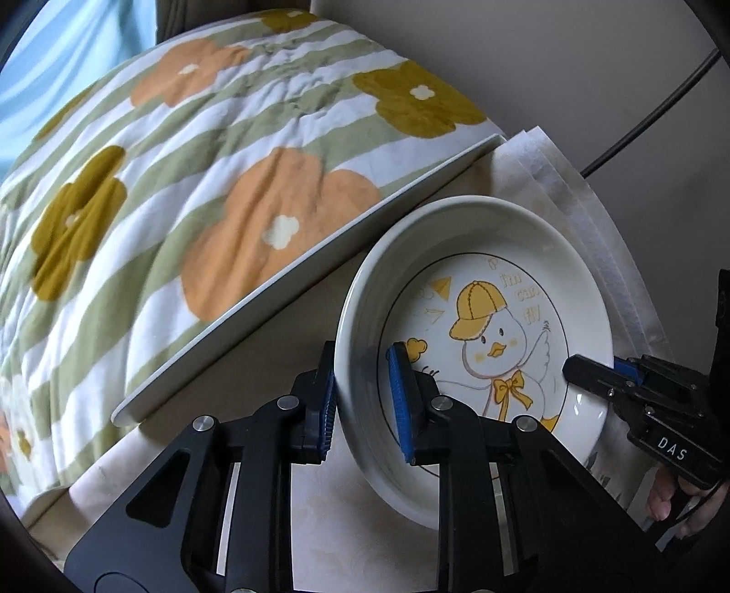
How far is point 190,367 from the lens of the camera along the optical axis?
0.321 ft

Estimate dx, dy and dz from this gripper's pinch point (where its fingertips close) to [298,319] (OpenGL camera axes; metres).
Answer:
(-0.031, 0.016, 0.000)

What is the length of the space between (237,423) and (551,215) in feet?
0.648

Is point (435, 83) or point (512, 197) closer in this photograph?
point (512, 197)

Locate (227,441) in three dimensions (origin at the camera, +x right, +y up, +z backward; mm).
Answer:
(-39, -45, -63)

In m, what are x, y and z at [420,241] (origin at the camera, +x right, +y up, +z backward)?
(0.027, 0.019, -0.133)

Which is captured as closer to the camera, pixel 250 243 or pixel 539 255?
pixel 539 255

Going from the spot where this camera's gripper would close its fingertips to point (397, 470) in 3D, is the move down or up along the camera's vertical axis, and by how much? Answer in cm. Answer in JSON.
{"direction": "down", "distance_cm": 4.1}

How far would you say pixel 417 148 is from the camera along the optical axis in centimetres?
40.8

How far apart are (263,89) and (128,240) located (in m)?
0.400

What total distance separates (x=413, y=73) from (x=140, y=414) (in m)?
0.738

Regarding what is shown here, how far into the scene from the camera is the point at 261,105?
44.7 cm

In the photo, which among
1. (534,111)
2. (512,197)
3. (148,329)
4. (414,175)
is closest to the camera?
(512,197)

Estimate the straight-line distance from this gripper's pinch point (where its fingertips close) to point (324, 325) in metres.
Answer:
0.024

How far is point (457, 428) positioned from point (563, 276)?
124mm

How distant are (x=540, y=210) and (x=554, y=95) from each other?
0.570 meters

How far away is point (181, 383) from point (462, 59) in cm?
85.2

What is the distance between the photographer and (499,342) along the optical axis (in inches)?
5.28

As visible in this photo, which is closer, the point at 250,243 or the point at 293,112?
the point at 250,243

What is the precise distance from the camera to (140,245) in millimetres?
305

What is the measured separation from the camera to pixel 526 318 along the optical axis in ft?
0.453

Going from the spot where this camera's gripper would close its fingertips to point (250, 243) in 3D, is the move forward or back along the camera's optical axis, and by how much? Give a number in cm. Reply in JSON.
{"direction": "forward", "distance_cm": 19.1}

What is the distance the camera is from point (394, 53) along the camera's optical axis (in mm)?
554

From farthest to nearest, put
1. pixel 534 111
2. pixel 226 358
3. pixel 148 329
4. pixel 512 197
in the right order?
pixel 534 111
pixel 148 329
pixel 512 197
pixel 226 358

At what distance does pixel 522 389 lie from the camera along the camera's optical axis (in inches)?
4.89

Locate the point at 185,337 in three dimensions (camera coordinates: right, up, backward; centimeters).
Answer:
(-19.7, -6.3, -26.0)

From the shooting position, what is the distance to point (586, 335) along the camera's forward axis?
4.82 inches
